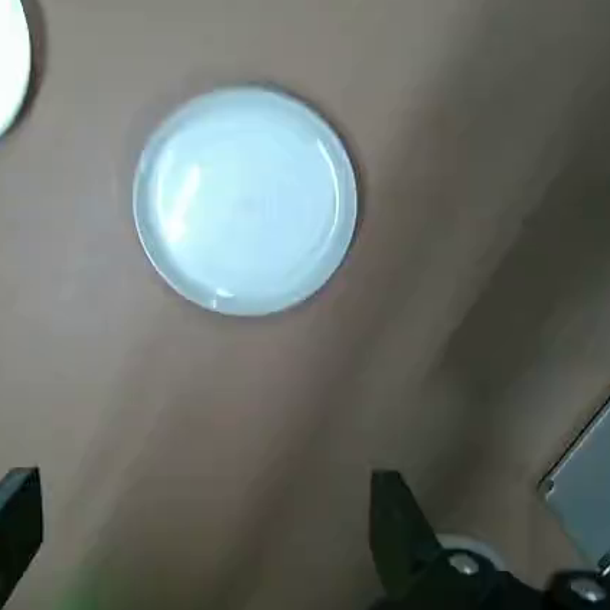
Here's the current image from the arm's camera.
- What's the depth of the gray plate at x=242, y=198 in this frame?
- 47.2 centimetres
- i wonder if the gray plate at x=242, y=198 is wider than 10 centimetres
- yep
